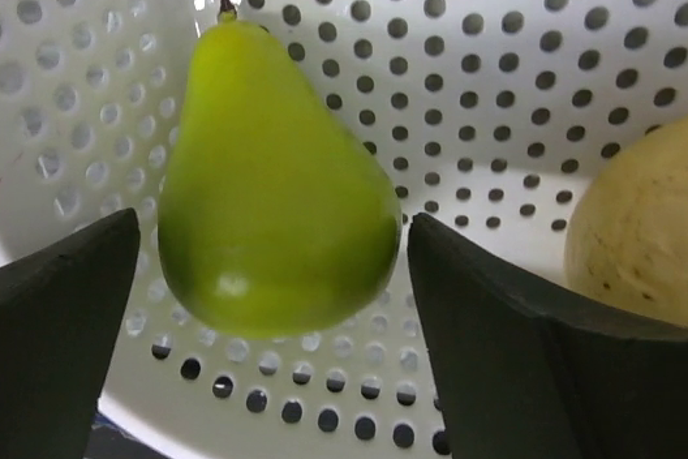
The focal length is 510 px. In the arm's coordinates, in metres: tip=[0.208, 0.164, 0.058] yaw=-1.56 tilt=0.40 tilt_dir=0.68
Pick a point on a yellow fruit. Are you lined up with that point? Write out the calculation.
Yellow fruit: at (282, 218)
Where the gripper would land: (269, 223)
Error right in the image ≈ 0.010 m
Error up in the image ≈ 0.021 m
Image right, in the arm's axes = (cos(yaw), sin(yaw)) = (cos(-1.56), sin(-1.56)) = (0.011, -1.000)
Image up, in the arm's axes = (-sin(yaw), cos(yaw)) = (1.000, 0.011)
Move = error right × image right + error up × image up = 0.010 × (0.011, -1.000) + 0.021 × (1.000, 0.011) = (0.021, -0.010) m
Target = tip + move = (0.208, 0.164) + (0.021, -0.010) = (0.229, 0.154) m
Distance to move = √(0.021² + (-0.010)²) = 0.023 m
Lined up (within 0.02 m)? 0.023 ≥ 0.02, so no
